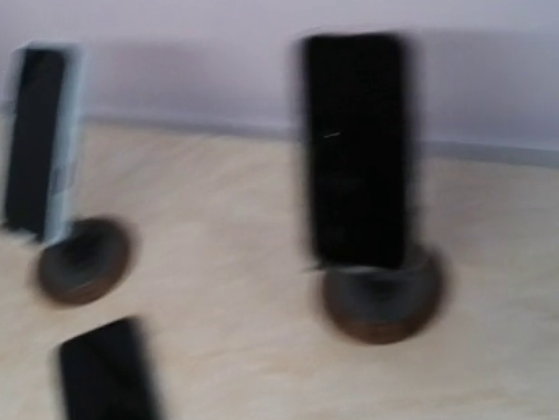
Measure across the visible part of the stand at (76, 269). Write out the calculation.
True size: about 8.6 cm
Edge pixels: (47, 295), (124, 228)
Size in pixels = sqrt((124 - 47)^2 + (295 - 228)^2) = 102 px
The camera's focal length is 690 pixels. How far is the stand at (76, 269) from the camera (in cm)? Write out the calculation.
Distance from the camera = focal length * true size / size in pixels = 690 * 8.6 / 102 = 58.2 cm
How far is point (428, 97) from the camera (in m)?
0.551
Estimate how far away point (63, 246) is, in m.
0.586
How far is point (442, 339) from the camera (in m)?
0.433
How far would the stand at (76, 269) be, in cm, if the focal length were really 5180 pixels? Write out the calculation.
Distance from the camera = focal length * true size / size in pixels = 5180 * 8.6 / 102 = 436.7 cm
